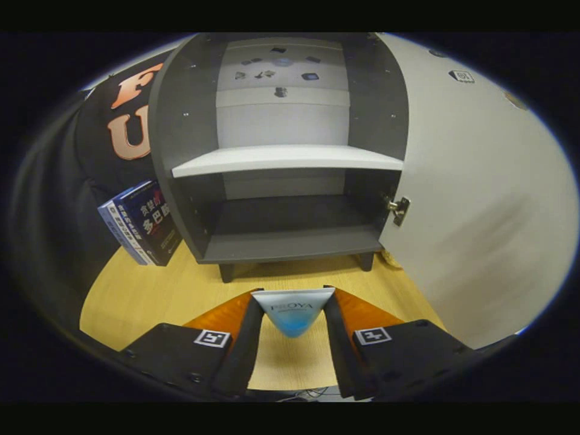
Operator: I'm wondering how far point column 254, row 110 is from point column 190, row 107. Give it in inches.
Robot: Approx. 9in
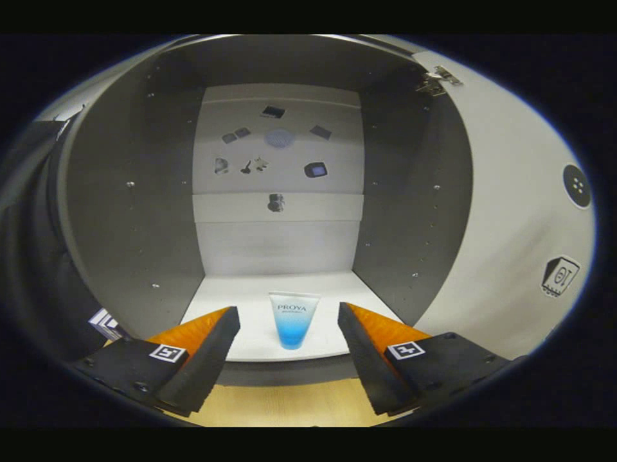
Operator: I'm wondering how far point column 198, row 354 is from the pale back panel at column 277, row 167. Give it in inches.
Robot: Approx. 17in
